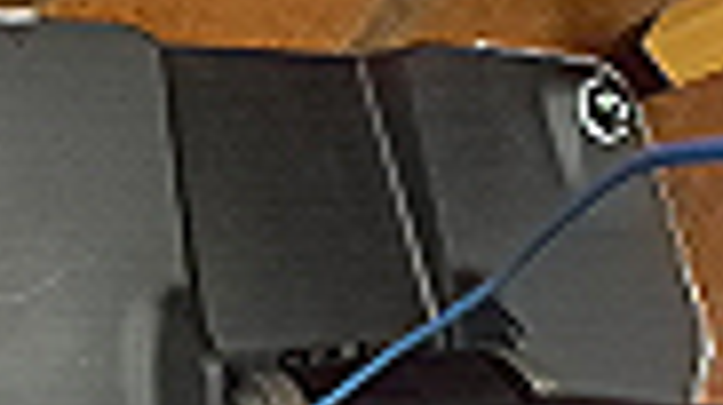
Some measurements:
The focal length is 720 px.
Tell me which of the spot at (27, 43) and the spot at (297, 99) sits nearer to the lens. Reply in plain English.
Pretty sure it's the spot at (27, 43).

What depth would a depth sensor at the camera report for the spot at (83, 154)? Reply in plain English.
I'd estimate 42.0 cm.

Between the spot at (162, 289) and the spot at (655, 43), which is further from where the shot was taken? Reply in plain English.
That would be the spot at (655, 43).

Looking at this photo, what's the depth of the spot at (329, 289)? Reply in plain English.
It's 49.2 cm away.

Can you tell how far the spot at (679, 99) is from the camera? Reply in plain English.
The spot at (679, 99) sits about 114.3 cm away.

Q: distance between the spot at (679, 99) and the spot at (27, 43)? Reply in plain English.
Around 97.4 cm, point to point.

